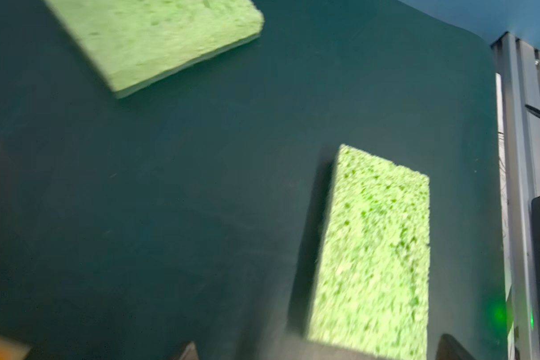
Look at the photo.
A ruler laid along the green sponge near (x=375, y=255) would read about eleven centimetres.
The depth of the green sponge near (x=375, y=255) is nineteen centimetres.
